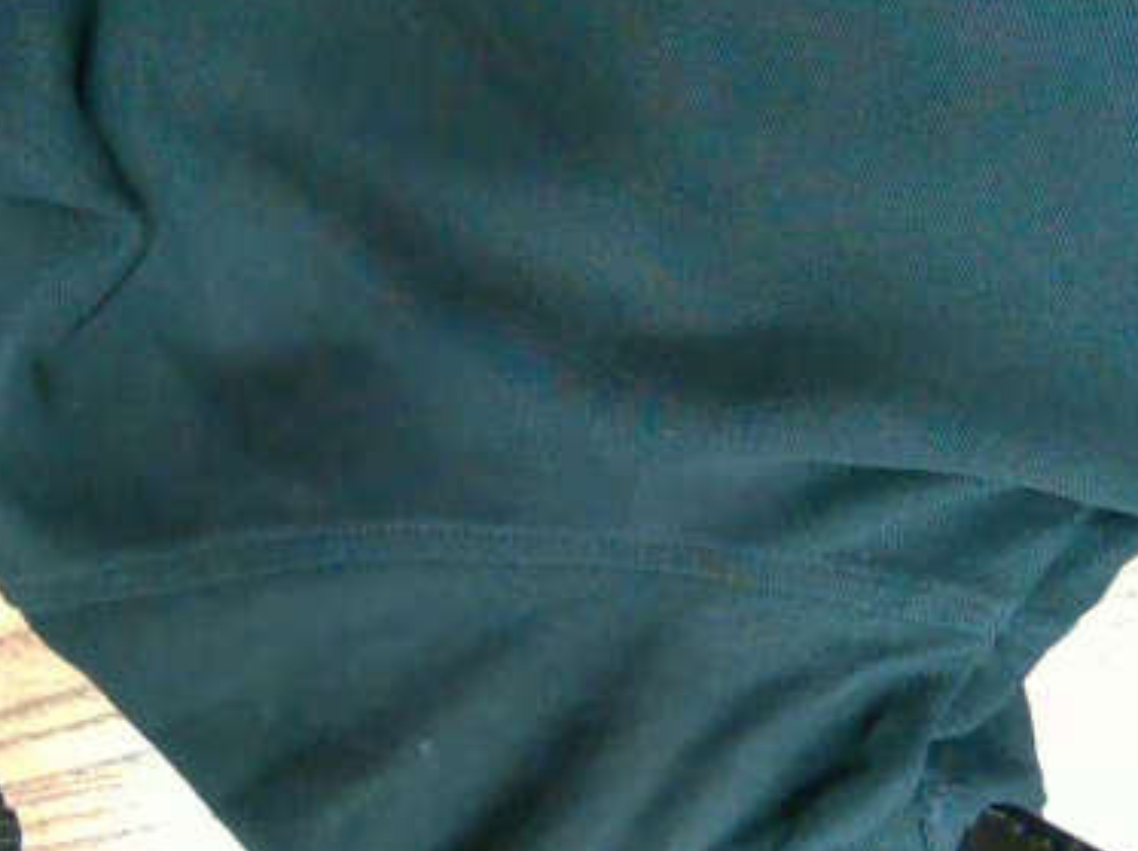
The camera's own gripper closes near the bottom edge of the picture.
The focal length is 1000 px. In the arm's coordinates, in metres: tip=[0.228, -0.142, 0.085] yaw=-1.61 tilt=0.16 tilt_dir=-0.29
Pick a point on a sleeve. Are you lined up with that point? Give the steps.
Sleeve: pixel (520, 550)
Spot straight below the gripper: (468, 525)
Gap right in the image ≈ 0.010 m
Gap up in the image ≈ -0.005 m
Image right, in the arm's axes = (cos(yaw), sin(yaw)) = (cos(-1.61), sin(-1.61)) = (-0.039, -0.999)
Image up, in the arm's axes = (-sin(yaw), cos(yaw)) = (0.999, -0.039)
Move = gap right * image right + gap up * image up = 0.010 * (-0.039, -0.999) + (-0.005) * (0.999, -0.039) = (-0.005, -0.010) m
Target = tip + move = (0.228, -0.142) + (-0.005, -0.010) = (0.223, -0.152) m
Length of the move = sqrt((-0.005)^2 + (-0.010)^2) = 0.011 m
Lined up (within 0.02 m)? 0.011 < 0.02, so yes
